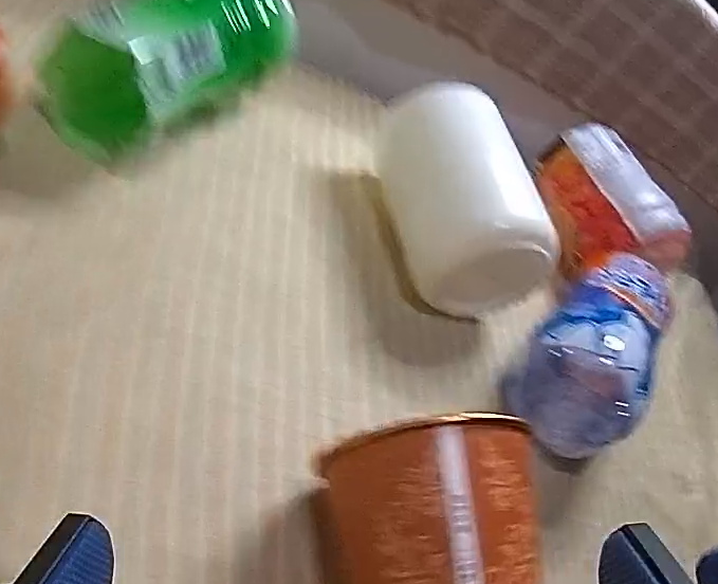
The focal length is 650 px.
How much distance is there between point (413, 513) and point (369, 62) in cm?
33.1

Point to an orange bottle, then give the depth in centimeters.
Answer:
[612,194], 38.5 centimeters

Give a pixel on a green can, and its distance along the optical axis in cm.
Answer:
(168, 67), 23.3 cm

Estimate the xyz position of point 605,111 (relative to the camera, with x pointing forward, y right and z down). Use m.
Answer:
(0.464, 0.189, -0.142)

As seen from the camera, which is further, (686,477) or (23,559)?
(686,477)

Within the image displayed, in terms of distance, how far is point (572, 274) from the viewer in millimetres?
406

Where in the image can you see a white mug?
[470,199]

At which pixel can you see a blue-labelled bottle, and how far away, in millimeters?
[591,358], 266 millimeters

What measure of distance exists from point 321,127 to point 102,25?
6.30 inches

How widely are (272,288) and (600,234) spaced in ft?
0.727

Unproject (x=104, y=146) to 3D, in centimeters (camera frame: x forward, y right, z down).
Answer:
(24.8, -10.3, -6.1)

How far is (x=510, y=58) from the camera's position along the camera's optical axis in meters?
0.426

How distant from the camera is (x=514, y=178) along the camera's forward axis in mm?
296

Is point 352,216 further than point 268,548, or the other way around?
point 352,216

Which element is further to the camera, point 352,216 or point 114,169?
point 352,216

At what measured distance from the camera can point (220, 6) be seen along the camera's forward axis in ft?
0.871

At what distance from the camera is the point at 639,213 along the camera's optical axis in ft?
1.228

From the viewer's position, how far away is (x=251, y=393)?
23.0cm

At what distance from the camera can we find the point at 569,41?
0.415 metres

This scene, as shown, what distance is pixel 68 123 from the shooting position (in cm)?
24.7

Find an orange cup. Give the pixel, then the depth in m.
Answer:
(438, 575), 0.163 m

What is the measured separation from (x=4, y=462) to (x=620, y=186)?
366mm
